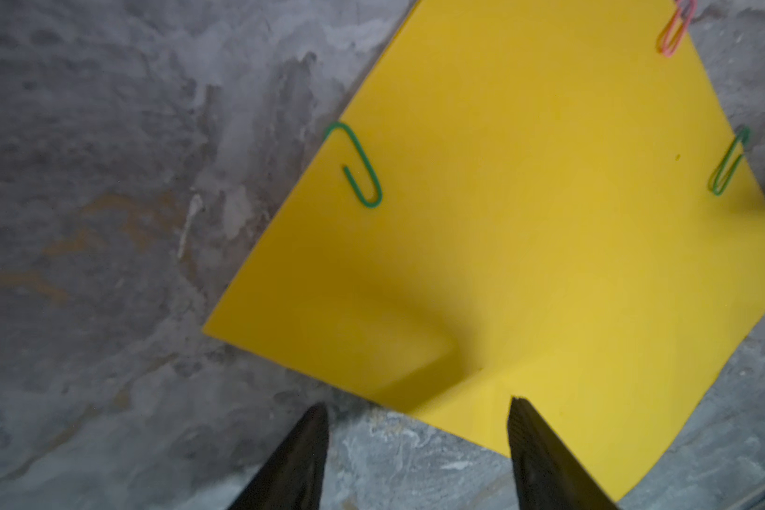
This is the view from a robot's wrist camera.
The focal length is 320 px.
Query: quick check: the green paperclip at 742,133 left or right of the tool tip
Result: right
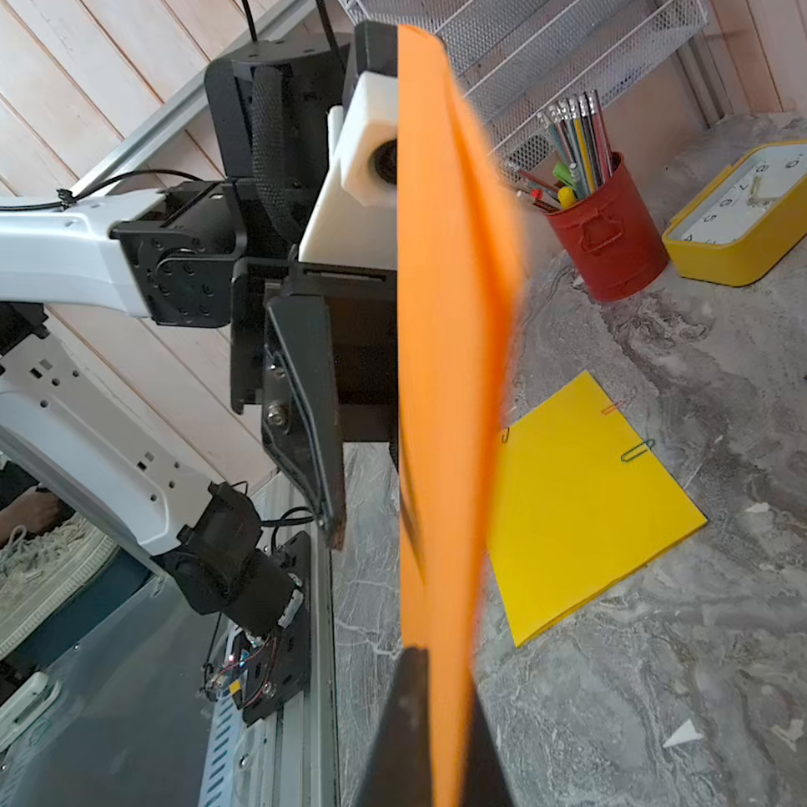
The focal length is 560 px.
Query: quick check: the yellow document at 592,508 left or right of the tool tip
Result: right
